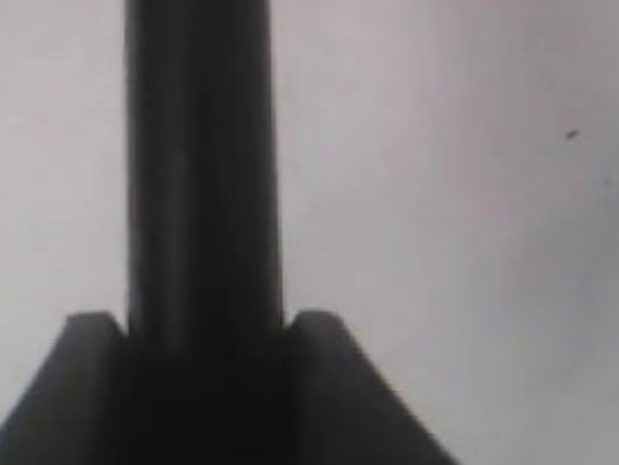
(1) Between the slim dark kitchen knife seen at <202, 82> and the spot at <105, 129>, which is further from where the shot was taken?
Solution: the spot at <105, 129>
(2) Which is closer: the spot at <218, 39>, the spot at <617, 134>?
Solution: the spot at <218, 39>
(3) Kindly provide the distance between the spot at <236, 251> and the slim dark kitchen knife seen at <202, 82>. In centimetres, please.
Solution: 1.7 cm
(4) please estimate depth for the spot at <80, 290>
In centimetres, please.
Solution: 16.1 cm
